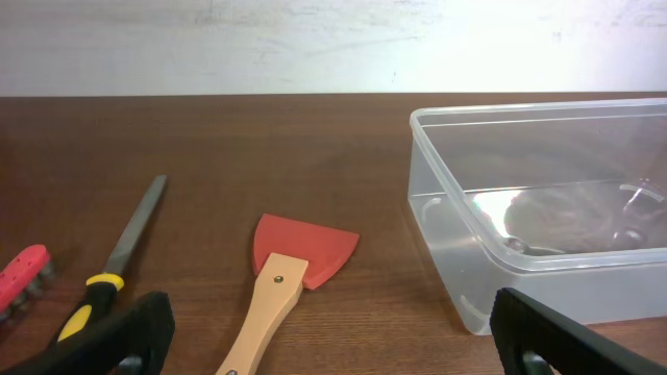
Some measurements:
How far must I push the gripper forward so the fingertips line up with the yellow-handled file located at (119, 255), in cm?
16.4 cm
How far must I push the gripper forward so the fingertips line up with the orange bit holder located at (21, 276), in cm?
13.3 cm
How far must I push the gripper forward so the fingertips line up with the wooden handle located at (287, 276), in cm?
14.0 cm
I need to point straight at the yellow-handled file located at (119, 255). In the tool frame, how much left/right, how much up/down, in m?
left: 0.186 m; down: 0.108 m
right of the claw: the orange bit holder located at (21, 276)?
no
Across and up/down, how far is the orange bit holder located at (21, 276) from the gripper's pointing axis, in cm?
left: 24.5 cm; down: 10.5 cm
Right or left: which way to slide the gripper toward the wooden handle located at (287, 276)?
left
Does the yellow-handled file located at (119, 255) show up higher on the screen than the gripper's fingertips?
yes
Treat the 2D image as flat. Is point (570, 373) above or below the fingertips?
below
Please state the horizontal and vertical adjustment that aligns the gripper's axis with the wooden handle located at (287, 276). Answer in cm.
left: 3.8 cm; down: 10.9 cm
